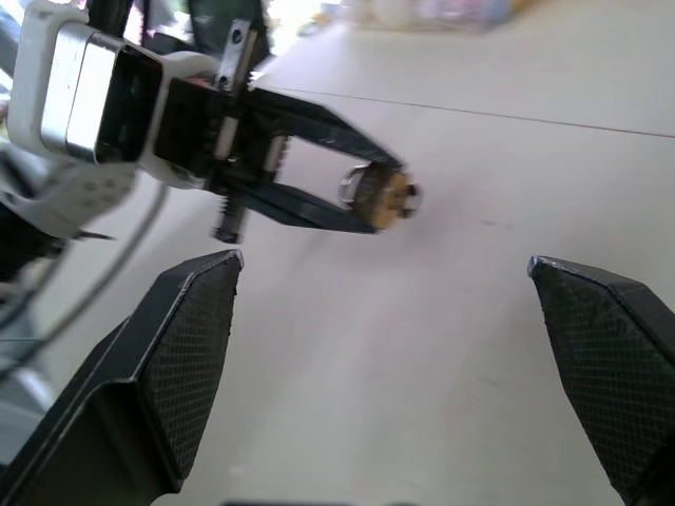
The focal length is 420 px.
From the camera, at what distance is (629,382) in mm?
66

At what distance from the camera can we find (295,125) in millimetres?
174

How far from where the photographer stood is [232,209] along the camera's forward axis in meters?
0.196

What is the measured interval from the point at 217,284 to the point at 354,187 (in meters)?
0.105

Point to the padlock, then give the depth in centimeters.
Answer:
(382, 196), 17.0 centimeters

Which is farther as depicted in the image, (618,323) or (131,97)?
(131,97)

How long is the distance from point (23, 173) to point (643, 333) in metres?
0.254

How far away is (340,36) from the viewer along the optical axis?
619 millimetres

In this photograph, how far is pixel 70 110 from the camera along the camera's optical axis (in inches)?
4.89

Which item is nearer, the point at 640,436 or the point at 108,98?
the point at 640,436

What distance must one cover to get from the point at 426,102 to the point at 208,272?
34.5 cm

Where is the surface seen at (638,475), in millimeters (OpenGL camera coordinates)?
(48, -35, -64)

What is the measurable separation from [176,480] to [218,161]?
136 millimetres

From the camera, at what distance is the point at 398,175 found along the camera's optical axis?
172 mm

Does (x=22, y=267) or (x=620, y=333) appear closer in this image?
(x=620, y=333)

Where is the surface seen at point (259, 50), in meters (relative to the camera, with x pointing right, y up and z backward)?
(-0.031, 0.087, -0.179)

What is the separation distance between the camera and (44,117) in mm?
125

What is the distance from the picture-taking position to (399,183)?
17.4cm
